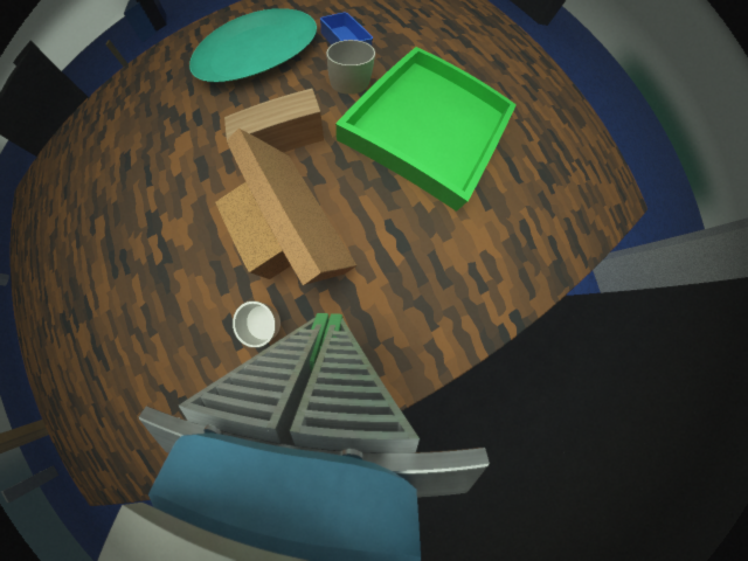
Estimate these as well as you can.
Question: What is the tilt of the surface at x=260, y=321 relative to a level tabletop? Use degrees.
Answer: 0

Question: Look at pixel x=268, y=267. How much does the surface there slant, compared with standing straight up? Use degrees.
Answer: 1

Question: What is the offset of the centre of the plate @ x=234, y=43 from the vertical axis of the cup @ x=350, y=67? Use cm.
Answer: 16.3

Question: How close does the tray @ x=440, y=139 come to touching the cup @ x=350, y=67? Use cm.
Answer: 1.5

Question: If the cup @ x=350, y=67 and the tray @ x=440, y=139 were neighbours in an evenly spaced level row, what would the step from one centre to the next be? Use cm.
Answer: 11.1

